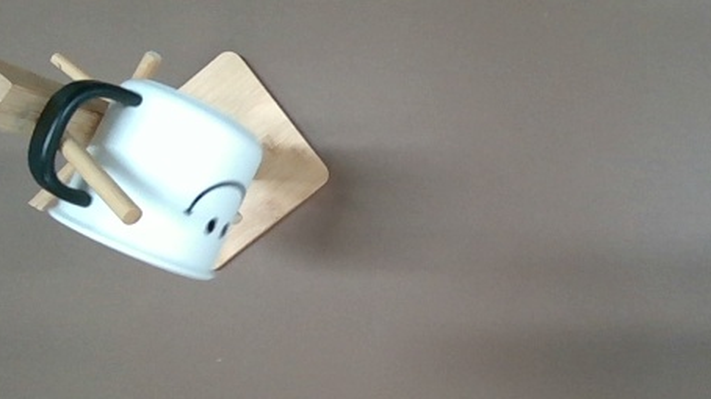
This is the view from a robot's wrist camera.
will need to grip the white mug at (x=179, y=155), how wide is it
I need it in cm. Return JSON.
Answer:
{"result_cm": 10.5}
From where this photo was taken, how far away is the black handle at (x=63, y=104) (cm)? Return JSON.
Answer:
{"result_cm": 28.6}
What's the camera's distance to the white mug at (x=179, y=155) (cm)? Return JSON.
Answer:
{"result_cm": 31.7}
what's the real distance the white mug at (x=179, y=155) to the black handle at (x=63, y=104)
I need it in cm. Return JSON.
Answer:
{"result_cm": 5.8}
